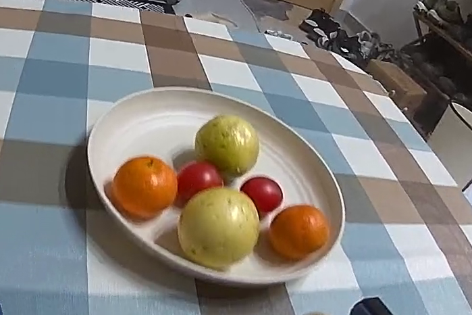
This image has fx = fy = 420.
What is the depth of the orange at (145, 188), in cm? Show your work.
Actual size ≈ 3.8 cm
Opposite edges: (126, 161), (161, 211)
Size in the image = √((161 − 126)² + (211 − 161)²) = 61 px
Depth = focal length × actual size / size in the image = 420 × 3.8 / 61 = 26.2 cm
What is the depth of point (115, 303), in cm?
22.7
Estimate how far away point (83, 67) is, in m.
0.400
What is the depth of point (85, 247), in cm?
24.9
